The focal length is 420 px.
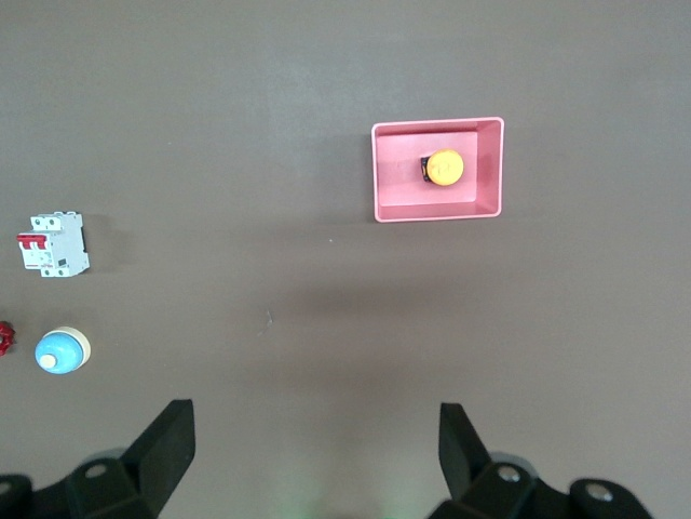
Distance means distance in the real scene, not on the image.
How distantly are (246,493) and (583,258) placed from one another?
60.9cm

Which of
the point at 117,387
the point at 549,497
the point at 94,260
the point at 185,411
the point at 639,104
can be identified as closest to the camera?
the point at 549,497

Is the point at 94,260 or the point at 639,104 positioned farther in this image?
the point at 94,260

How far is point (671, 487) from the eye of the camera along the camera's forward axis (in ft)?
2.116

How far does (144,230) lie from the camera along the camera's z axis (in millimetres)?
552

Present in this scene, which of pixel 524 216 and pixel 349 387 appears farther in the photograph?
pixel 349 387

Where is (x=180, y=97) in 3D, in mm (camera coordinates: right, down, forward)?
(-206, -201, 512)

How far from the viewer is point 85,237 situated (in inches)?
21.81

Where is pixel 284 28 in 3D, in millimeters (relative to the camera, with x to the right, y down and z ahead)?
(-76, -276, 493)

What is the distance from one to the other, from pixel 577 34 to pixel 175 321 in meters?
0.631

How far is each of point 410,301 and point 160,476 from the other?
47.3 centimetres

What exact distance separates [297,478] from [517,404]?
353 millimetres

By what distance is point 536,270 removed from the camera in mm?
562

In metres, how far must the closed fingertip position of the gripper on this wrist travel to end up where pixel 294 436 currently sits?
0.509

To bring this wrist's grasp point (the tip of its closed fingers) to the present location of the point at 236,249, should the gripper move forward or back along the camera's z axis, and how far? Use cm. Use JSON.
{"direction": "forward", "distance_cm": 39.3}

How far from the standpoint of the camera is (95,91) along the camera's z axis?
510 mm

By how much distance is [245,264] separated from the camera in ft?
1.844

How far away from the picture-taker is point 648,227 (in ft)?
1.795

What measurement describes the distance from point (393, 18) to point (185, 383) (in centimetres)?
55.9

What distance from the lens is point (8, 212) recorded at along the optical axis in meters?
0.546

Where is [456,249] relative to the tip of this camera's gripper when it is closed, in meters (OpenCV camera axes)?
(0.154, -0.076, 0.392)

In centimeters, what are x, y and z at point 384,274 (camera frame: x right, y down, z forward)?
(4.9, 1.7, 56.5)

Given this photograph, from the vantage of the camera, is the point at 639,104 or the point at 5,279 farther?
the point at 5,279

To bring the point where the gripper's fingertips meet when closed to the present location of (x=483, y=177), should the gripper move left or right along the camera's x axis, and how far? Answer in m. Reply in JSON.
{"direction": "right", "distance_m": 0.177}

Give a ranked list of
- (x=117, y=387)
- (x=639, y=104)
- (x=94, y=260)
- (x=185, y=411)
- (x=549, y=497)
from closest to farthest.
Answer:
(x=549, y=497) < (x=185, y=411) < (x=639, y=104) < (x=94, y=260) < (x=117, y=387)

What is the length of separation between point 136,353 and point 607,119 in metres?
0.702

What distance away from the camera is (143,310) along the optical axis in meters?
0.579
